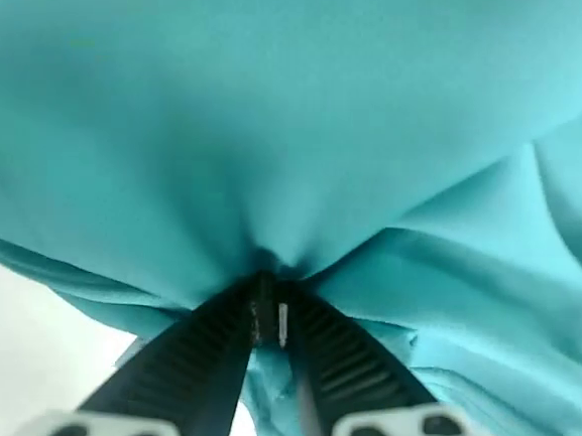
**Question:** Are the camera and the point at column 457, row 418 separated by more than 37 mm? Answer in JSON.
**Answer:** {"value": true}

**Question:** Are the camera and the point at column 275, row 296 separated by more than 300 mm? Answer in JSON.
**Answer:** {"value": false}

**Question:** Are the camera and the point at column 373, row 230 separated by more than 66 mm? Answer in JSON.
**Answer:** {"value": true}

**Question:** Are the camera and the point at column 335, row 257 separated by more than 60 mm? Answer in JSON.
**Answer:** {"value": true}

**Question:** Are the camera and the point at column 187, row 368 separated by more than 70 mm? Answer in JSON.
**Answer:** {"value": true}

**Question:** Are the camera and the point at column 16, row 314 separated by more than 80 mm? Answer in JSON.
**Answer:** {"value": true}

